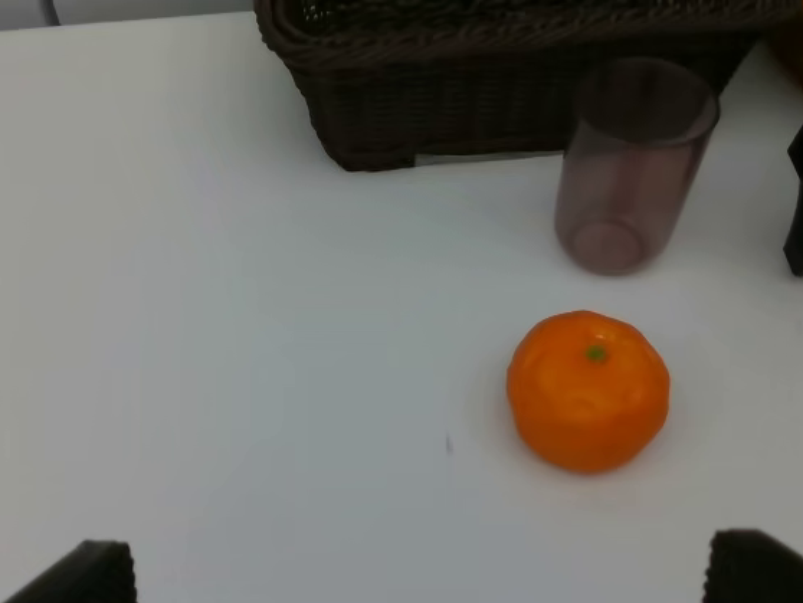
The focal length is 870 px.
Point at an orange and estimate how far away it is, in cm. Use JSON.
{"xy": [589, 390], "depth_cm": 39.2}
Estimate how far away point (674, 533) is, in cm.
40.6
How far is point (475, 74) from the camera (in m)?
0.493
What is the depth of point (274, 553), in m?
0.403
